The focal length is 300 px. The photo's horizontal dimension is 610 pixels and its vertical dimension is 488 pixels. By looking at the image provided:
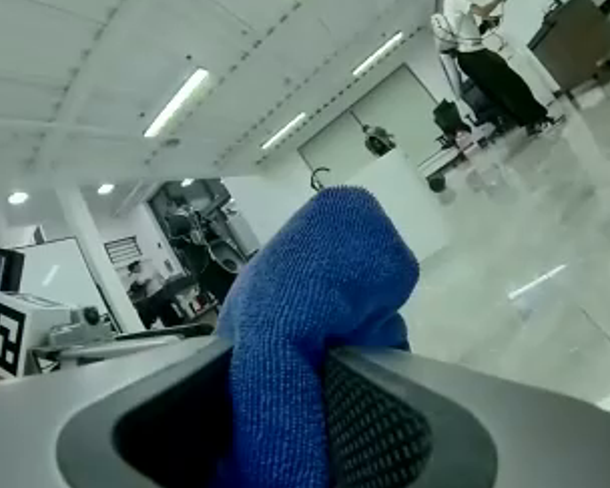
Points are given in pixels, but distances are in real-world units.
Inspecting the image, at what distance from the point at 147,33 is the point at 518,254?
10.677 ft

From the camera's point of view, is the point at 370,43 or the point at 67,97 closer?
the point at 67,97

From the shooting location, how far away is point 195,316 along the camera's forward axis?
3.91 metres

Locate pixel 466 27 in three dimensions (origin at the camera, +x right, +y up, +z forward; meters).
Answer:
(1.420, 1.774, 2.007)

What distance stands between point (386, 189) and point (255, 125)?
444.9 centimetres

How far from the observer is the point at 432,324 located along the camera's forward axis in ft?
2.91

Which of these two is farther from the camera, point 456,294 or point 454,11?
point 454,11

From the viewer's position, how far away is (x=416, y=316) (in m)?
1.01

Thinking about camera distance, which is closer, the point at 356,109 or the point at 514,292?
the point at 514,292

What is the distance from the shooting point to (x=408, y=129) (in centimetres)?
521.6

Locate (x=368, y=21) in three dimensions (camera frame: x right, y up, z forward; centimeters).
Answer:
(109.3, 357.5, 407.4)

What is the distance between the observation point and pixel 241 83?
3.89 metres

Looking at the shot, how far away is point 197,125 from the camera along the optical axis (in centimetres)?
427.0

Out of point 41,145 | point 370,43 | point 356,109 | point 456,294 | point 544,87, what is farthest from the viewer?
point 356,109

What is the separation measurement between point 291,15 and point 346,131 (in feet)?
8.86

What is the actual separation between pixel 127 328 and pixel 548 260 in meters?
3.65

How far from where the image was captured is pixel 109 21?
1.85 meters

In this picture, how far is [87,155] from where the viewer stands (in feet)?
10.87

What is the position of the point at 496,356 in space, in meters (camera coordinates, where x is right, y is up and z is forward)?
(0.391, -0.242, 0.572)

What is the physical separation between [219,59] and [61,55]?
6.039 feet

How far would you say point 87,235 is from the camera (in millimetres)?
3120

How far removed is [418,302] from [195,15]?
3.11m

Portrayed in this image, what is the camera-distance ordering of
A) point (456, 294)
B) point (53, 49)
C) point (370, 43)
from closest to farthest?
point (456, 294), point (53, 49), point (370, 43)
